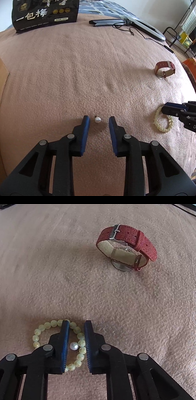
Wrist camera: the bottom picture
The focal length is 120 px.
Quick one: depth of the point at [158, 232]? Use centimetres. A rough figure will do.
About 15 cm.
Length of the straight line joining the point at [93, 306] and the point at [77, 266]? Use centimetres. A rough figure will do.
It's about 5 cm.
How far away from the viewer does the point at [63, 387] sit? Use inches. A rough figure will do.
The depth is 4 in.
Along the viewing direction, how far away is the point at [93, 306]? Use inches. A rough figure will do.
Maybe 5 in.
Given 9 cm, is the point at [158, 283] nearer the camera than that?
no
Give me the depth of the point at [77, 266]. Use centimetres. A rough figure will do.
Looks like 14 cm.
